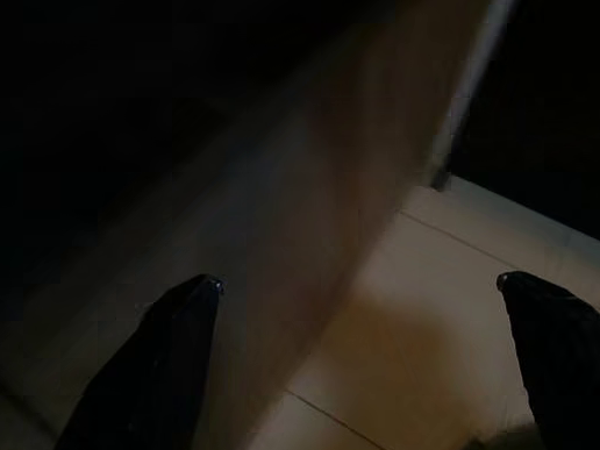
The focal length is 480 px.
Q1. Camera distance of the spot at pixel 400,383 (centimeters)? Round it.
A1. 94 cm.

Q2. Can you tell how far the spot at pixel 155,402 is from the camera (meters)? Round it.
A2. It's about 0.08 m away.

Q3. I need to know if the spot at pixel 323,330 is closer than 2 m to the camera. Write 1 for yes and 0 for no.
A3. 1

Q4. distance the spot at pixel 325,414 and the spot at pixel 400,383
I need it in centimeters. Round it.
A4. Roughly 17 cm.

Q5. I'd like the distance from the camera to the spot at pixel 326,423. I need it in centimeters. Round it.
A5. 87 cm or so.

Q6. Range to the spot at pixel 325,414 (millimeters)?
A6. The depth is 880 mm.

